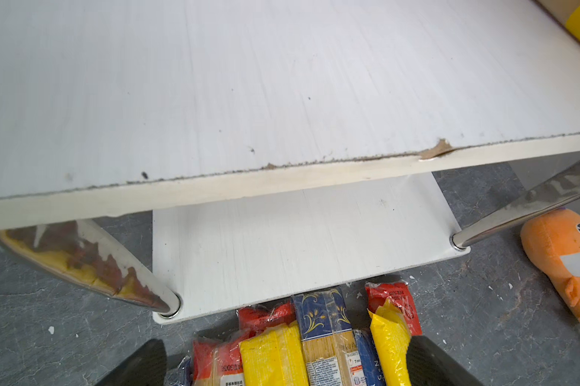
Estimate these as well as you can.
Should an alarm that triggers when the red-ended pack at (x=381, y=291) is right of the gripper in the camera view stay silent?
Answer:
no
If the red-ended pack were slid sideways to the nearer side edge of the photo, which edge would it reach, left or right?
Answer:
right
